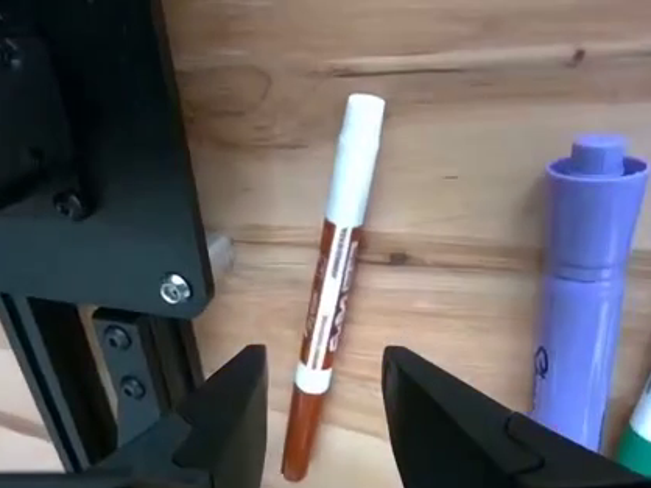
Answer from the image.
<question>In the horizontal range covered by the purple marker at [597, 178] and the brown-barrelled marker at [365, 106], is the purple marker at [597, 178] at the left or right end? Format: JSON</question>
<answer>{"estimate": "right"}</answer>
<question>Rotate the picture so its right edge becomes the top. Is the purple marker at [597, 178] now below or above the brown-barrelled marker at [365, 106]? Format: JSON</question>
<answer>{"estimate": "above"}</answer>
